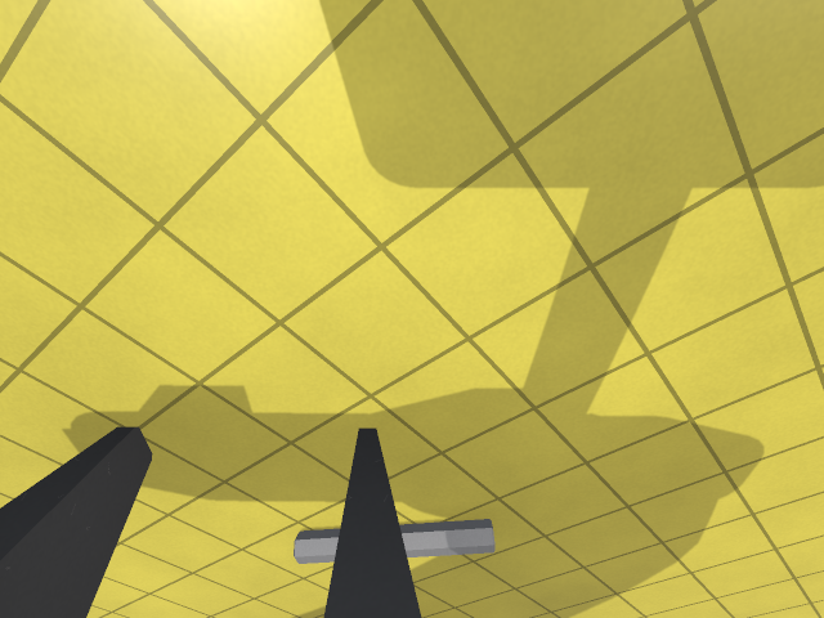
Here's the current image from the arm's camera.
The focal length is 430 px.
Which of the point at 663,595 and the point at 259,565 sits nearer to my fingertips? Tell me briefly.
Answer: The point at 259,565 is nearest.
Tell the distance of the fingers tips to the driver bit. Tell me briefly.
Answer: About 0.054 m.
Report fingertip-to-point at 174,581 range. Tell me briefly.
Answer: My estimate: 0.091 m.
